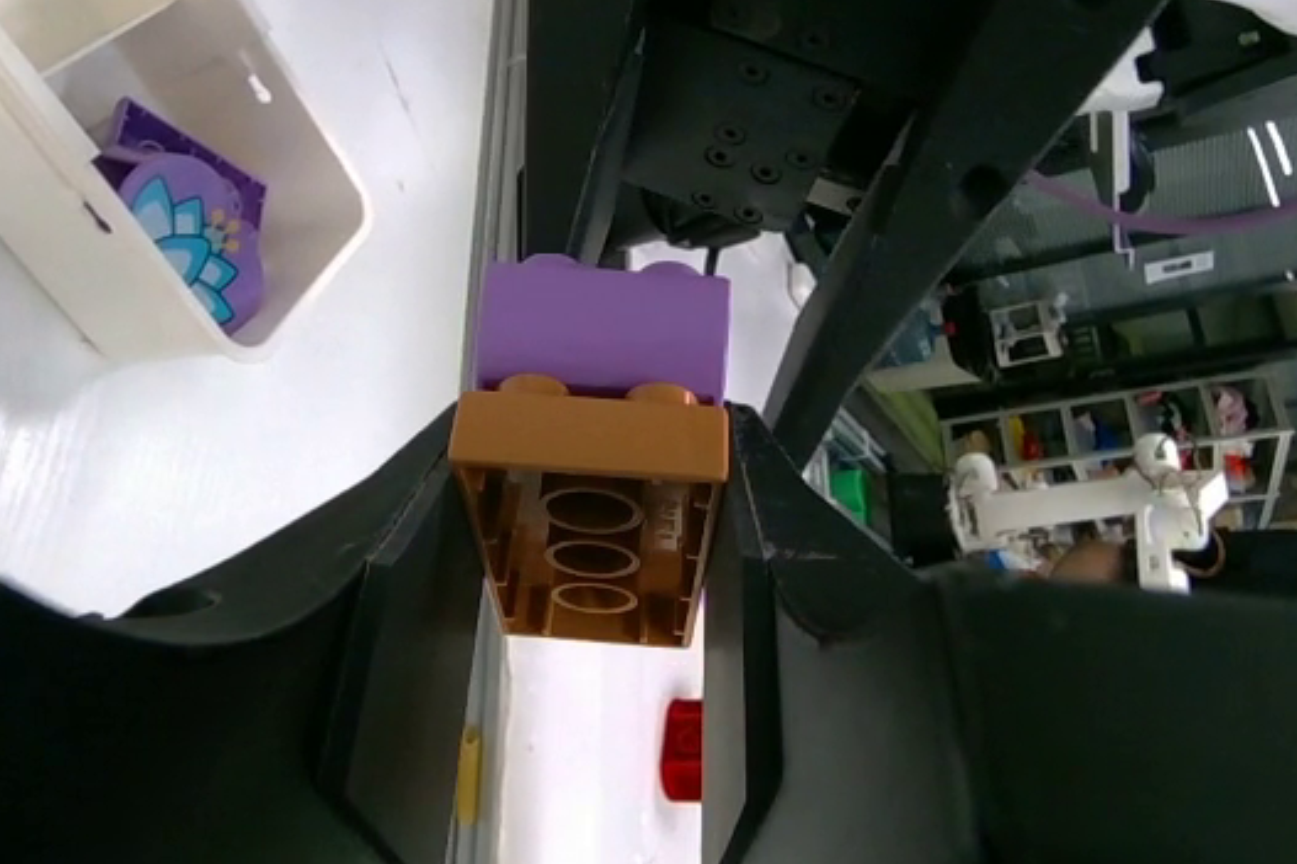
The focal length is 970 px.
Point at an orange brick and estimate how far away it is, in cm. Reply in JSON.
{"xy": [586, 523], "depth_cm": 12.5}
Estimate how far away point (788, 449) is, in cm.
16.5
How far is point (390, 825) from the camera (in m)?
0.09
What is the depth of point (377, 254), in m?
0.46
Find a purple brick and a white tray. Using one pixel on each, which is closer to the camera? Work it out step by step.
Purple brick: at (601, 326), depth ≈ 12.4 cm
White tray: at (299, 252), depth ≈ 35.5 cm
Comparison: 12.4 < 35.5
Closer to the camera: purple brick
